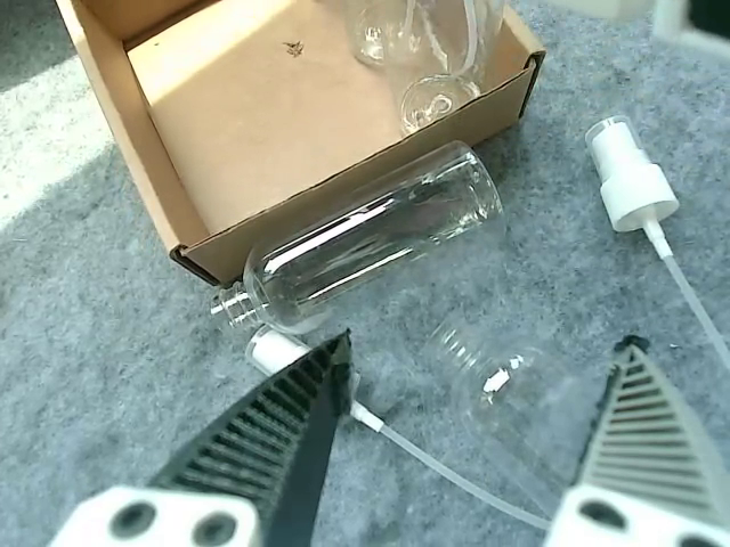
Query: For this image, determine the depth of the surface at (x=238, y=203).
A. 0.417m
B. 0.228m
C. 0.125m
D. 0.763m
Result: B
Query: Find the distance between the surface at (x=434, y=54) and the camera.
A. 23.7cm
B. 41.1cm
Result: A
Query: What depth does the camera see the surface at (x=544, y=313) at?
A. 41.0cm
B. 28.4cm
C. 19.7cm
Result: C
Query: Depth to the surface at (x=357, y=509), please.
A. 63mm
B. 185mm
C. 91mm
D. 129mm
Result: B
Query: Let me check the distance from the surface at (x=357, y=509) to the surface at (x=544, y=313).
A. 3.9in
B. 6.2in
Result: A
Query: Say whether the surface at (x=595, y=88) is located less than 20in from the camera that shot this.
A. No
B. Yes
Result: B
